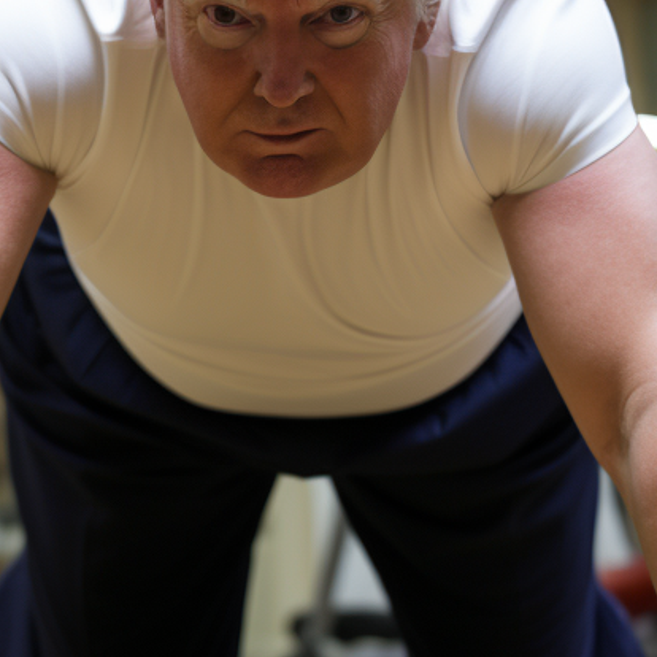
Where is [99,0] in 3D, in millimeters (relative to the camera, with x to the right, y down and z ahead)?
(-149, -213, 1178)

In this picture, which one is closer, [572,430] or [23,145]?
[23,145]

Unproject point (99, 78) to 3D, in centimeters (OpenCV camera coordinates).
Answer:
(-15, -16, 119)

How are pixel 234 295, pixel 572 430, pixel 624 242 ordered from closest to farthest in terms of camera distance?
1. pixel 624 242
2. pixel 234 295
3. pixel 572 430

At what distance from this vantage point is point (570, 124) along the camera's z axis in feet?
3.86

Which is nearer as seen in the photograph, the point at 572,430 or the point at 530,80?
the point at 530,80

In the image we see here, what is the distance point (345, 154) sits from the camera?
113cm

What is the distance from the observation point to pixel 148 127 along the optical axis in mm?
1222

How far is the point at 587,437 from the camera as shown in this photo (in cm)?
123

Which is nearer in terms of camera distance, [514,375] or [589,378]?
[589,378]

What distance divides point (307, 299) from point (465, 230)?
14 cm

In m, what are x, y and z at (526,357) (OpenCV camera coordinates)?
(0.17, 0.03, 1.58)

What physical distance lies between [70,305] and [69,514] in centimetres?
19

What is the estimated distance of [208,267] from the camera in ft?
4.38

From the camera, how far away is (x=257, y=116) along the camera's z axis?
43.0 inches

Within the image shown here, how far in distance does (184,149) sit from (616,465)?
0.36 meters

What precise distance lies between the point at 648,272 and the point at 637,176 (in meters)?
0.07

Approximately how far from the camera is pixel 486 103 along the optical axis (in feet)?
3.82

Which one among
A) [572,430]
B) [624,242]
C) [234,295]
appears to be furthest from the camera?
[572,430]

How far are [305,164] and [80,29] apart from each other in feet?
0.60

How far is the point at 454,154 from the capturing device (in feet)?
3.93

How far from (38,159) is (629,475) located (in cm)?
44

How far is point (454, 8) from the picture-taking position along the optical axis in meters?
1.18
